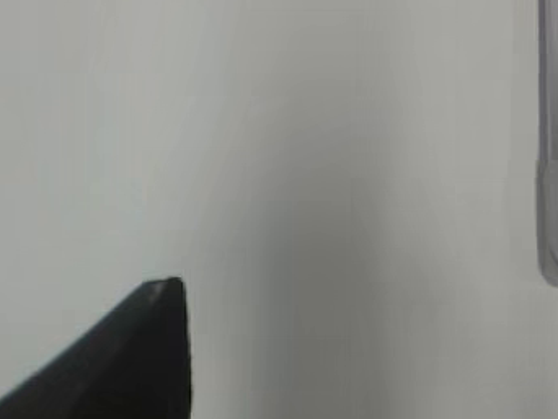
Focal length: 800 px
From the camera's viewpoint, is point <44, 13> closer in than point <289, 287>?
no
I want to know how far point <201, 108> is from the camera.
Approximately 14.1 inches.
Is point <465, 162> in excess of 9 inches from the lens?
yes
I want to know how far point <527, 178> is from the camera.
Maybe 12.8 inches.
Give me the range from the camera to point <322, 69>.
Its depth is about 13.9 inches.
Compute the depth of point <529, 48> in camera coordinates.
13.3 inches from the camera.
